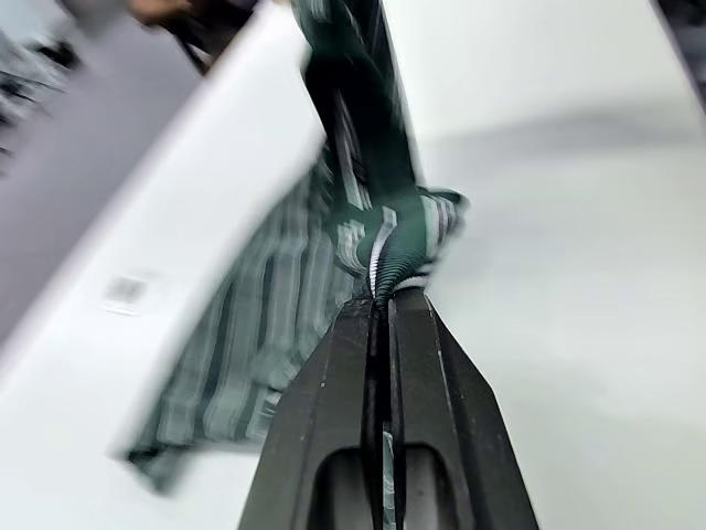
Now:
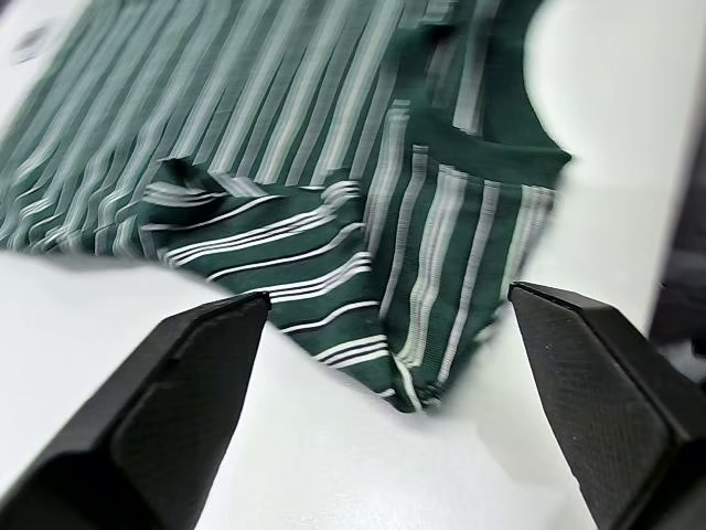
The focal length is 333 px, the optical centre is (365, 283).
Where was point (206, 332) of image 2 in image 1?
on the gripper
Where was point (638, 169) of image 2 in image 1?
out of view
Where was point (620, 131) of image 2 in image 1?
out of view
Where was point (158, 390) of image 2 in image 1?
on the gripper
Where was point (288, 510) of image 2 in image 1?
out of view
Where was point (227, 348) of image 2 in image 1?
on the gripper
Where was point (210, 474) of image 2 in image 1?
on the gripper
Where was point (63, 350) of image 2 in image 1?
out of view
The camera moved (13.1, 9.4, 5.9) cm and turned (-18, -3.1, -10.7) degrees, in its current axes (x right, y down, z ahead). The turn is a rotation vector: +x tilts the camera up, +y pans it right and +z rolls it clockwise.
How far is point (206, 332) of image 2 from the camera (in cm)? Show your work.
Match in image 1: it moves with the camera, so can't triangulate
Estimated depth ≈ 6.8 cm
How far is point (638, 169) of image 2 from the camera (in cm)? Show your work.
Match in image 1: out of view, so can't triangulate
Estimated depth ≈ 15.6 cm
